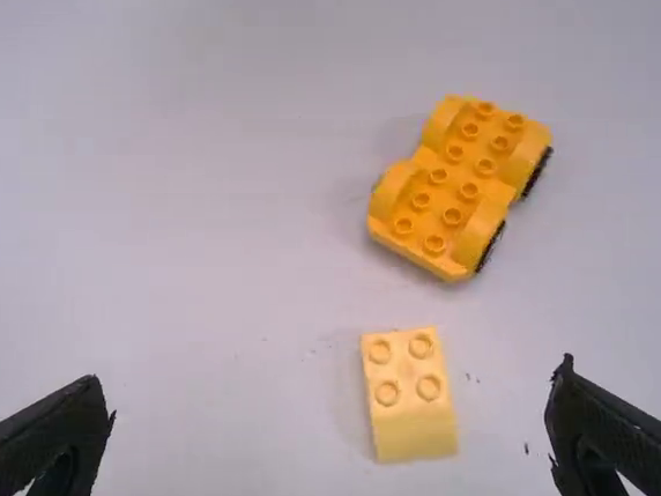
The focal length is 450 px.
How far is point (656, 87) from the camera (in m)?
0.25
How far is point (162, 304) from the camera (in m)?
0.23
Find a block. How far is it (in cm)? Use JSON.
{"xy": [409, 398], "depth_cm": 17.4}
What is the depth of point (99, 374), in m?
0.22
